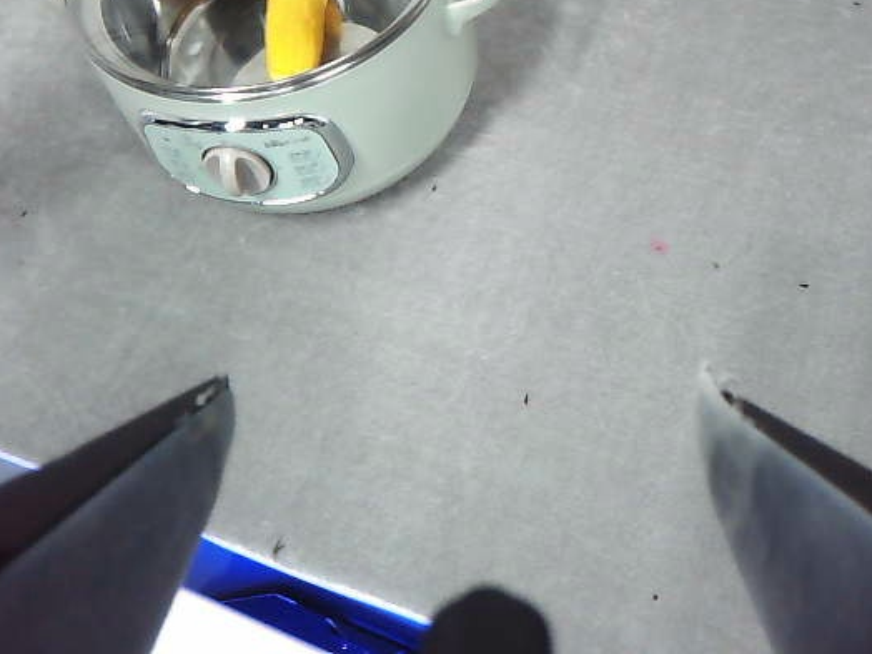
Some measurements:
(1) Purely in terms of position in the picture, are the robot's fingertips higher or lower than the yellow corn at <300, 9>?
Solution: The robot's fingertips are lower in the picture.
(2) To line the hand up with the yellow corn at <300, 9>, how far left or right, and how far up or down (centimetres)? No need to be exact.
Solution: About 12 cm to the left and 4 cm up.
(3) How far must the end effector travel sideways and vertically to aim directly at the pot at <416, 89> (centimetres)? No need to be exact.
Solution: Adjust 4 cm to the left and 0 cm up.
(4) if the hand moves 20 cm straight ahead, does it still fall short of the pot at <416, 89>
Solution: Yes
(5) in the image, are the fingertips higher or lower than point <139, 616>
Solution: The fingertips are higher in the image.
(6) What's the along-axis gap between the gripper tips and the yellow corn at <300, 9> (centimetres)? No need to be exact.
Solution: About 41 cm.
